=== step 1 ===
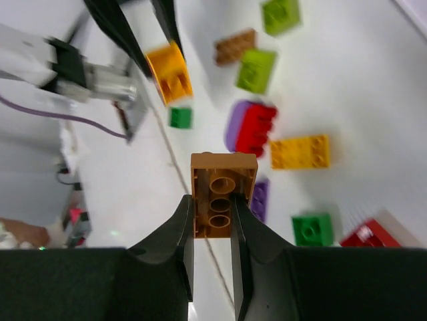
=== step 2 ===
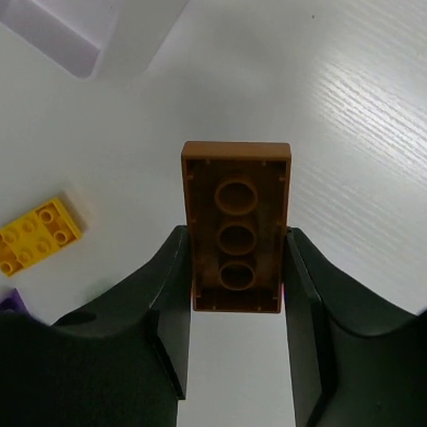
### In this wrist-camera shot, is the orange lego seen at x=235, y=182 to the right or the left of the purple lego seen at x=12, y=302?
right

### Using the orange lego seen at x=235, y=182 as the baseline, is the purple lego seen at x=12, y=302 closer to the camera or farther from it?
farther

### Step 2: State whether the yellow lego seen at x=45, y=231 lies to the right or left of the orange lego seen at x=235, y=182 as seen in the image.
left

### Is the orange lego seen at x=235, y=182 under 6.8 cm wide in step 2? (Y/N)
Y

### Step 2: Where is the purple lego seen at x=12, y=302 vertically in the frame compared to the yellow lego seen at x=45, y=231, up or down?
down

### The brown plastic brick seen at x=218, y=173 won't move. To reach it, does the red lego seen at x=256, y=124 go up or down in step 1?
down

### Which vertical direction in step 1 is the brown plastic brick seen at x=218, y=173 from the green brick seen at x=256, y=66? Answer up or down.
down

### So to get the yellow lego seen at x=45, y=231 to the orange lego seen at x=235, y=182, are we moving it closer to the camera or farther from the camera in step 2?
closer

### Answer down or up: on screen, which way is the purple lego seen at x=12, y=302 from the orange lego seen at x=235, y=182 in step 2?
down

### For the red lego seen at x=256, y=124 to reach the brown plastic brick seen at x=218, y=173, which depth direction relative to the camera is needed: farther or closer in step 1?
closer

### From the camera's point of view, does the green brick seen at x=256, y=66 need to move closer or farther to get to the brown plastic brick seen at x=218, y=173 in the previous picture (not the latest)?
closer

